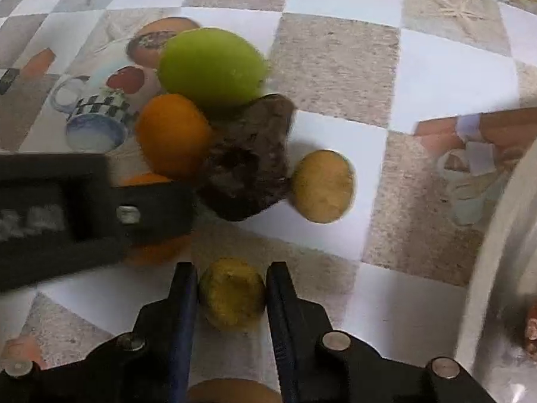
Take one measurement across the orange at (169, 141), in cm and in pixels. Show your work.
Physical span ≈ 3.1 cm
Edge pixels: (156, 172), (188, 99)
Span in pixels = √((188 − 156)² + (172 − 99)²) = 80 px
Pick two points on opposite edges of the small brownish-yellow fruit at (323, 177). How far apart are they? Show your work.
Physical span ≈ 2.6 cm
Edge pixels: (323, 150), (323, 222)
Span in pixels = 222 − 150 = 72 px
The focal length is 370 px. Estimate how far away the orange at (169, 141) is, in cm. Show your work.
Depth = focal length × physical span / span in pixels = 370 × 3.1 / 80 = 14.3 cm
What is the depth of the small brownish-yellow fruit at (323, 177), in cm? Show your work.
Depth = focal length × physical span / span in pixels = 370 × 2.6 / 72 = 13.4 cm
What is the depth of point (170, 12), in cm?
20.9
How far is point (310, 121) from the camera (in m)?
0.157
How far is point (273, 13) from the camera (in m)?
0.187
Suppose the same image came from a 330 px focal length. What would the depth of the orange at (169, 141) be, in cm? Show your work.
Depth = focal length × physical span / span in pixels = 330 × 3.1 / 80 = 12.8 cm
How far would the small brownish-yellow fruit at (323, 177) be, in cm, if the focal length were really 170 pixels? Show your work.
Depth = focal length × physical span / span in pixels = 170 × 2.6 / 72 = 6.1 cm
